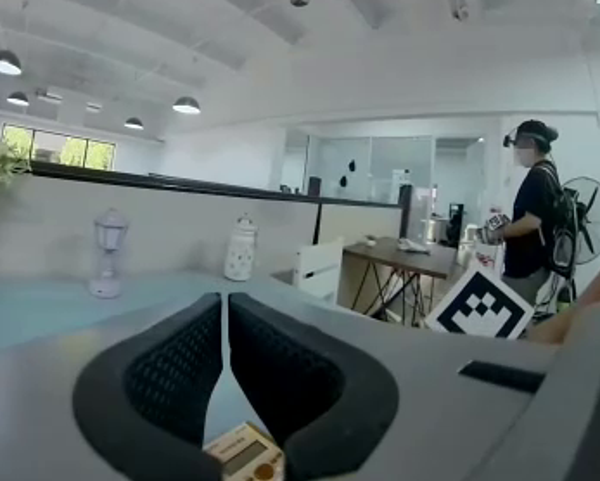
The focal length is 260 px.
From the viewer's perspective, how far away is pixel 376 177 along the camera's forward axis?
195.87 inches

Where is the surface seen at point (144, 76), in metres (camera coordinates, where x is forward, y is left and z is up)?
(4.109, 3.197, 3.407)

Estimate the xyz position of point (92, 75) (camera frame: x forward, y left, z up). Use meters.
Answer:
(3.426, 4.100, 3.217)

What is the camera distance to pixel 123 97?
3.979 metres

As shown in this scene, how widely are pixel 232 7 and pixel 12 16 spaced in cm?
373.0

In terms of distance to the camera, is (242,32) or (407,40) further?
(242,32)

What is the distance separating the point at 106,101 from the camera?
147.52 inches

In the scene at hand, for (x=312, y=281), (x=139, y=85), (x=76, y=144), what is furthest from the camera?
(x=139, y=85)

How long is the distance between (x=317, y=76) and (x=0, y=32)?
18.258 feet

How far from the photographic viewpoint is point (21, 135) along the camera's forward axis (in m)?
2.962

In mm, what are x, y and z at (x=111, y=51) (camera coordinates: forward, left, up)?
(3035, 3289, 3345)

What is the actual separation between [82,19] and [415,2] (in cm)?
504.5

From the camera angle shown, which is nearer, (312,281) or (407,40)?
(312,281)

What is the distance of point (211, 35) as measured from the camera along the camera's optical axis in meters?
3.285

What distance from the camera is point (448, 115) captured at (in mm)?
2959

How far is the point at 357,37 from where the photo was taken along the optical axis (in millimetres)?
3306

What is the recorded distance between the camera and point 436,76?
9.539 ft

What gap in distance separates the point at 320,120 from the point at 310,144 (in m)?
1.203

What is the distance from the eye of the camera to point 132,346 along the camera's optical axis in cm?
6.6

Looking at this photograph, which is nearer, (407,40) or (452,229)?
(407,40)

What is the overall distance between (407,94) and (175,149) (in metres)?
4.429

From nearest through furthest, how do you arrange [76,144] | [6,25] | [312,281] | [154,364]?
1. [154,364]
2. [312,281]
3. [6,25]
4. [76,144]

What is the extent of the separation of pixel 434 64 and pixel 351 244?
2.847 metres
